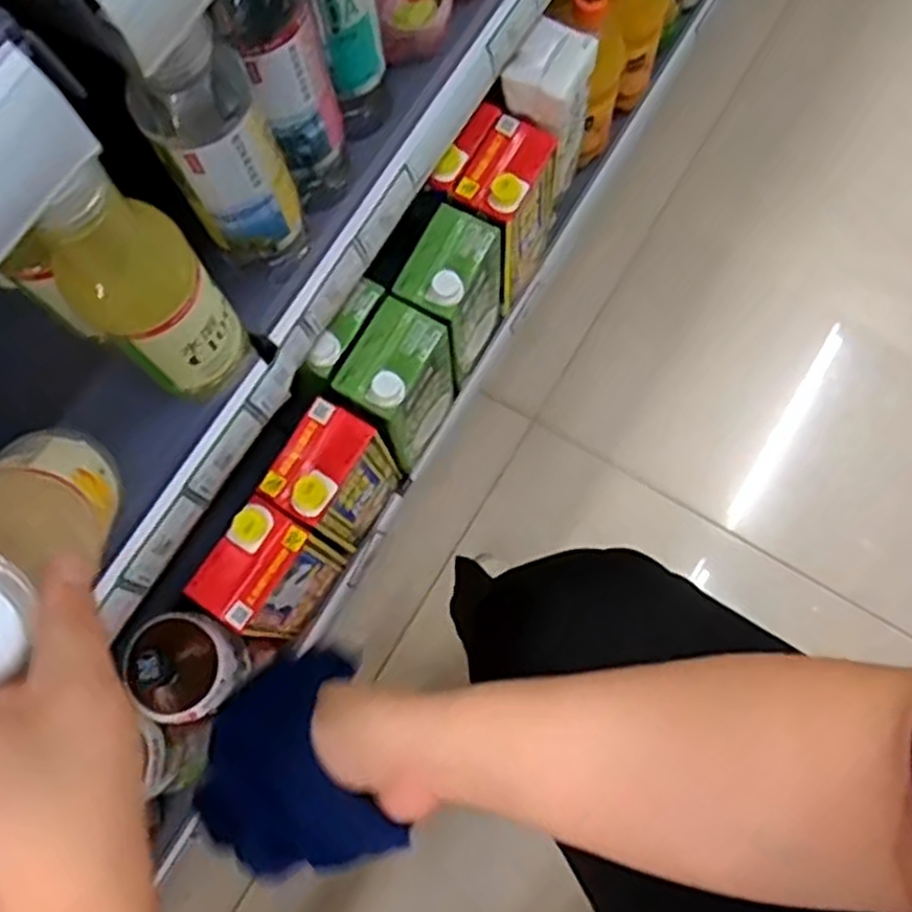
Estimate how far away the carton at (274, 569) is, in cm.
71.5
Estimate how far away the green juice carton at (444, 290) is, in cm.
76.8
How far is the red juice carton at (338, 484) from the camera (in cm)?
72.8
